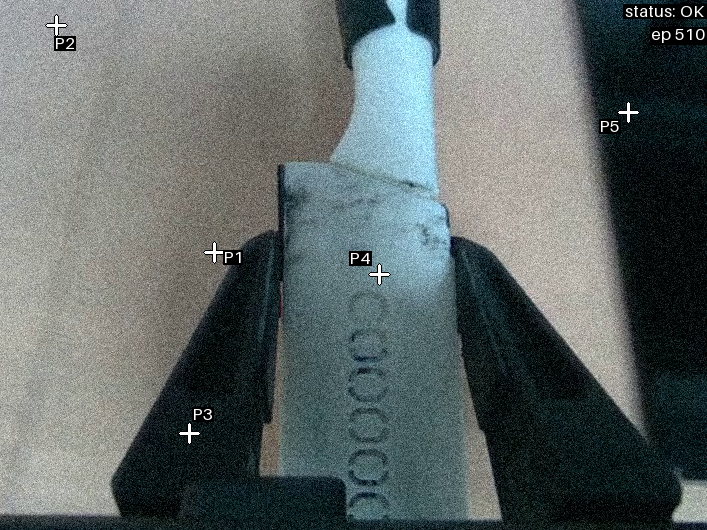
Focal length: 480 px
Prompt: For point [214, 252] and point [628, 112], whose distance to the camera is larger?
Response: Point [628, 112].

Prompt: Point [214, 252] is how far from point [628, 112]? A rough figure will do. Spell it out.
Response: Seventeen centimetres.

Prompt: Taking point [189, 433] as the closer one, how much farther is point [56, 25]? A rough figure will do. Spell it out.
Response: Eleven centimetres.

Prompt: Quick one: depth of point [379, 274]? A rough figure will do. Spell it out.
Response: Eleven centimetres.

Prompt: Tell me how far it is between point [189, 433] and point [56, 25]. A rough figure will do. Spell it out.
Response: Eighteen centimetres.

